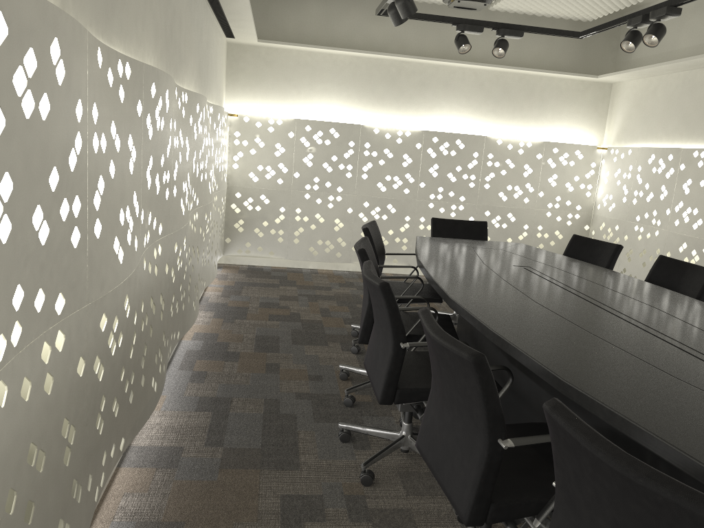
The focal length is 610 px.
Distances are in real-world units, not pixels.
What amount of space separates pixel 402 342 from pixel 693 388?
0.89 m

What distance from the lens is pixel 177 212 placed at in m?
2.78

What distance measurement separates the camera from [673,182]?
4.85m

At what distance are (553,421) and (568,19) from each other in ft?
18.3

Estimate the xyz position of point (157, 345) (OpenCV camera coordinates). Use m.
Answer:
(-0.80, 0.33, 2.49)

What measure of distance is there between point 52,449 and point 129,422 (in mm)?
801

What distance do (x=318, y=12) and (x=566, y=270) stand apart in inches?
140

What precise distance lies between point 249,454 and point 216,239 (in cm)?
280

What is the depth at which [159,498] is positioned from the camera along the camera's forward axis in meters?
2.03

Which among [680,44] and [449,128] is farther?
[449,128]

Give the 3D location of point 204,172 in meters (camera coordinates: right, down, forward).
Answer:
(-0.92, -0.57, 3.81)

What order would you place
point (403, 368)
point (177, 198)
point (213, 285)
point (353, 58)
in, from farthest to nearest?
point (353, 58) > point (213, 285) > point (177, 198) > point (403, 368)

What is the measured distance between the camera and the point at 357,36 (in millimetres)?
5589

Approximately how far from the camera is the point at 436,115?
5.82m

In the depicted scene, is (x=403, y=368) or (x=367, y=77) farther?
(x=367, y=77)

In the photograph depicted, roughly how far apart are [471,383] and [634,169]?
4.64 metres

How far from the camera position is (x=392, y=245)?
5.88 m

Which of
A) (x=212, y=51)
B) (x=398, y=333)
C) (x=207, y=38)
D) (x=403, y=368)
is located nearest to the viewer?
(x=398, y=333)

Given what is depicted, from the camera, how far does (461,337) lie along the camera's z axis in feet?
11.3

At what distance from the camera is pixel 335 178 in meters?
5.69

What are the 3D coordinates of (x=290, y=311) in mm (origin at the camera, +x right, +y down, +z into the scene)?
(-443, 344, 4394)

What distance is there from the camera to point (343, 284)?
17.7 feet

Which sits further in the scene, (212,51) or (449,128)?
(449,128)
